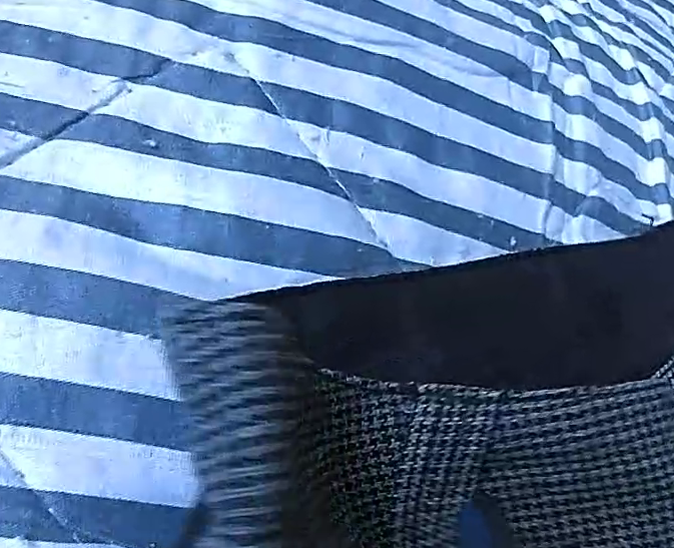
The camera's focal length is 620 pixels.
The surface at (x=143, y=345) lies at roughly 15.6 centimetres from the camera.
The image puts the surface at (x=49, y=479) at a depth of 13.2 centimetres.
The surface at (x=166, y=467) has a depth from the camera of 14.5 centimetres.
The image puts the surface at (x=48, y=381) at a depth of 14.1 centimetres.
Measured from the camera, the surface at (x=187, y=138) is 18.3 centimetres away.
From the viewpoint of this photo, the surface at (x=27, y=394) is 13.7 centimetres away.
